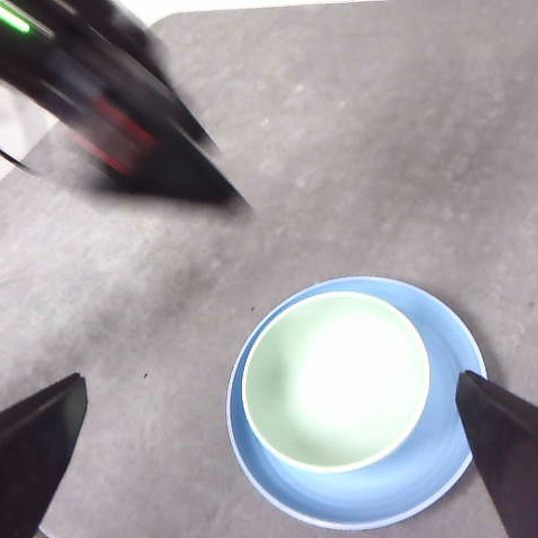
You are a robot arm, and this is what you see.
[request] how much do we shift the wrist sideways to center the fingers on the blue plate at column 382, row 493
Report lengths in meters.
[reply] 0.077 m right
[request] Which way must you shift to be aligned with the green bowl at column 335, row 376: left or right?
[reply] right
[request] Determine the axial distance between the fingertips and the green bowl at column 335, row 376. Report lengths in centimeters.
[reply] 25.5 cm
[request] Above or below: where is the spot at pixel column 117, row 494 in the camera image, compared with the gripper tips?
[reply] below
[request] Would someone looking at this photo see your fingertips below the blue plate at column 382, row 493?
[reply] no
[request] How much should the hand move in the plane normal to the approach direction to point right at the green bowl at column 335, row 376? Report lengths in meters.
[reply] 0.053 m right; 0.164 m down
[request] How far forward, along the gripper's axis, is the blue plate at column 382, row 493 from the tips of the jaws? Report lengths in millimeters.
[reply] 168 mm
